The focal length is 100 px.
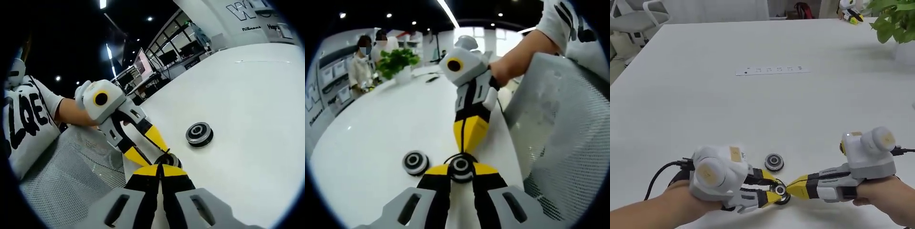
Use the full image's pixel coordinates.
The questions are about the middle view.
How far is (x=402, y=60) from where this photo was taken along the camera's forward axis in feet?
1.769

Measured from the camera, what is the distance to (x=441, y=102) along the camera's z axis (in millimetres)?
326

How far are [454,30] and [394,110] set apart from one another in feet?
16.323

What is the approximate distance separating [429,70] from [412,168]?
1.206m

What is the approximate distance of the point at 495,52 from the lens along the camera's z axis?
3.607 metres

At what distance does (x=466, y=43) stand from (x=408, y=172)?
0.743 feet

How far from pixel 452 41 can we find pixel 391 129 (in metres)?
4.855

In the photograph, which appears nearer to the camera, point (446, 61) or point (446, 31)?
point (446, 61)

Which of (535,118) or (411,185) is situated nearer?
(411,185)

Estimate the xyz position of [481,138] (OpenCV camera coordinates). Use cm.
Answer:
(3.1, 2.8, 13.4)

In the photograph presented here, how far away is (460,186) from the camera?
11.6cm

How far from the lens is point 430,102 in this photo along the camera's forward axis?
0.331 meters

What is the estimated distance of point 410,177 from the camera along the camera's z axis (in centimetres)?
12.4

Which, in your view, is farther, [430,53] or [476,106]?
[430,53]

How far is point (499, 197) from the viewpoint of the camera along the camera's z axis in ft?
0.145

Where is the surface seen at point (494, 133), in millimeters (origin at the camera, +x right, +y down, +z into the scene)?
(71, 33, 197)

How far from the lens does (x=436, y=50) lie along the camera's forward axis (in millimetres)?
1684
